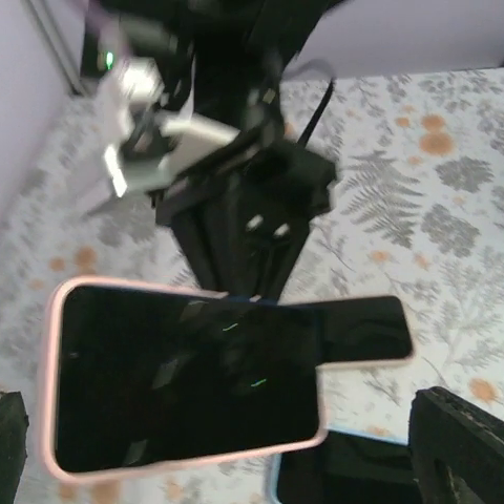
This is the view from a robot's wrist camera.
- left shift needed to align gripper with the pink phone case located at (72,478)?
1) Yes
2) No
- 1) Yes
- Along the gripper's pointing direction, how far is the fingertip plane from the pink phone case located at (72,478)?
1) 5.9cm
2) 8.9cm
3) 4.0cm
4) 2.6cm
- 3) 4.0cm
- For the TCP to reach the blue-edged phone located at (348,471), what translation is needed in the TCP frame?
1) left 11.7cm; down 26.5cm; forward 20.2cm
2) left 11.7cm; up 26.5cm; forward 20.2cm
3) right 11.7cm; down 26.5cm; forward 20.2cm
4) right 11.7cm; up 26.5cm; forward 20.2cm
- 3) right 11.7cm; down 26.5cm; forward 20.2cm
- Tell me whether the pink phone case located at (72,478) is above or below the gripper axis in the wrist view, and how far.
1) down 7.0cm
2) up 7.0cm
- 1) down 7.0cm
